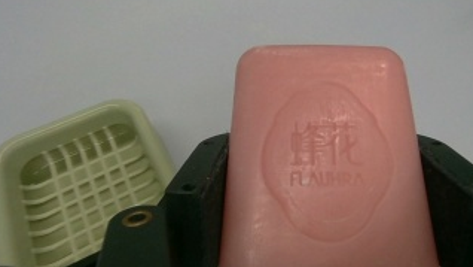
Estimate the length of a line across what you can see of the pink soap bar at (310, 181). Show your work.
Actual size ≈ 4.7 cm
Opposite edges: (228, 181), (423, 181)
Apparent size = 423 - 228 = 195 px
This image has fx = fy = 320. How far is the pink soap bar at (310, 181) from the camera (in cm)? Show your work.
Distance from the camera = focal length × actual size / apparent size = 320 × 4.7 / 195 = 7.7 cm
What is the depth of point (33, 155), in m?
0.184
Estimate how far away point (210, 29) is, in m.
0.280
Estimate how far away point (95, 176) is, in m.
0.189
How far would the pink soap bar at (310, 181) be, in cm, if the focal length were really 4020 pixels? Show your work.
Distance from the camera = focal length × actual size / apparent size = 4020 × 4.7 / 195 = 96.9 cm
